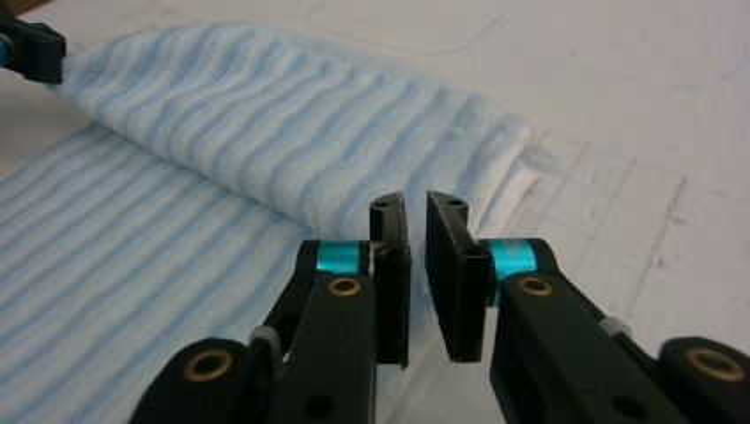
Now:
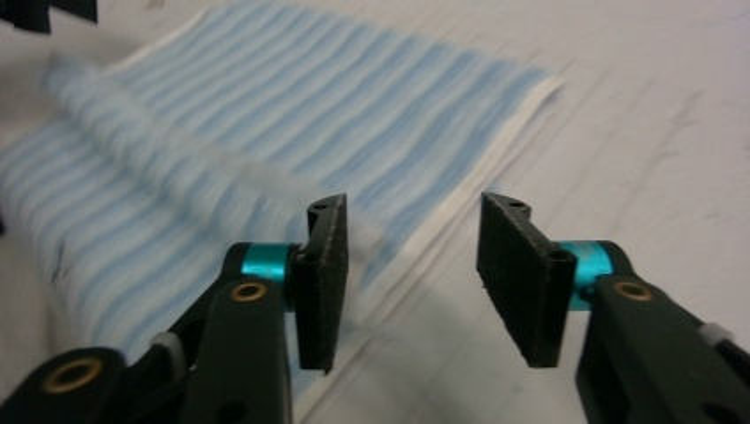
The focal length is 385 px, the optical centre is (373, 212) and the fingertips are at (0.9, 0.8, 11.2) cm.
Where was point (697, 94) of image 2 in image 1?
[685, 181]
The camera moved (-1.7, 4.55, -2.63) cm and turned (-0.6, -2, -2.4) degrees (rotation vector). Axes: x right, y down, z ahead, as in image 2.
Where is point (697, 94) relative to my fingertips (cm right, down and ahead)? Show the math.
In image 1: (685, 181)
Lens distortion: small
Corrected for the turn = (685, 181) rotated by (0.6, 2, 2.4) degrees = (709, 190)
Parallax in y = 190 − 94 = 96 px
Pixels from centre = 190 − 212 = -22 px
Depth = (focal length × move down − pixels from centre × move ahead) ÷ parallax = (385 × 4.55 − (-22) × (-2.63)) ÷ 96 = (1751.75 − 57.86) ÷ 96 = 1693.89 ÷ 96 = 17.6 cm
Right of the camera ≈ 15.0 cm
Down from the camera ≈ -5.5 cm
From the fingertips = (right, down, depth) − fingertips = (15.0, -5.5, 17.6) − (0.9, 0.8, 11.2) = (14.1, -6.3, 6.4) cm
Between the fingers? no
